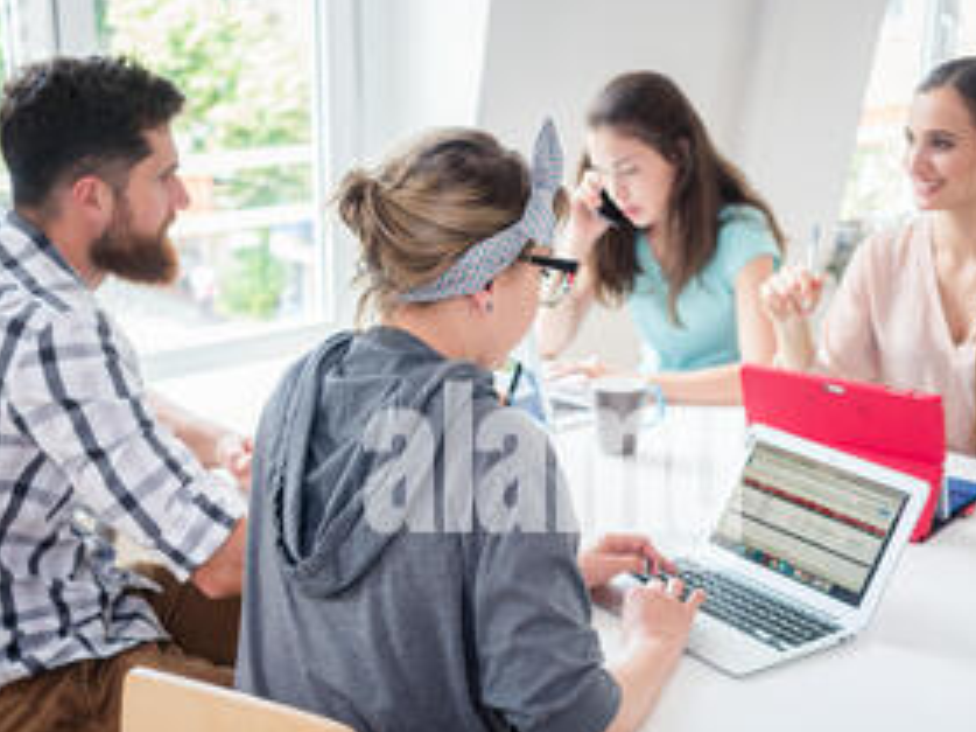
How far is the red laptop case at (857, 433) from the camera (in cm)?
186.2
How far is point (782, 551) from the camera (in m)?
1.688
